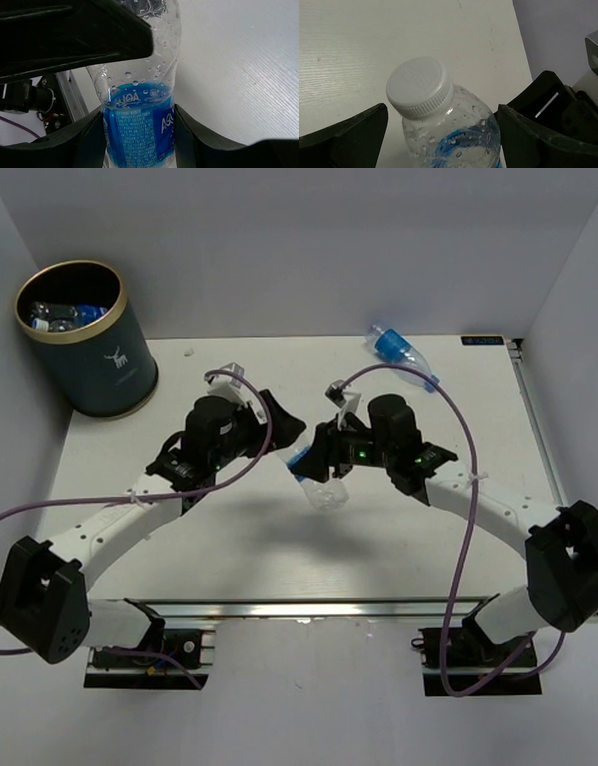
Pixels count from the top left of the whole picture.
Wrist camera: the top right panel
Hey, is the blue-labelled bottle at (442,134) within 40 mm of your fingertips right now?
Yes.
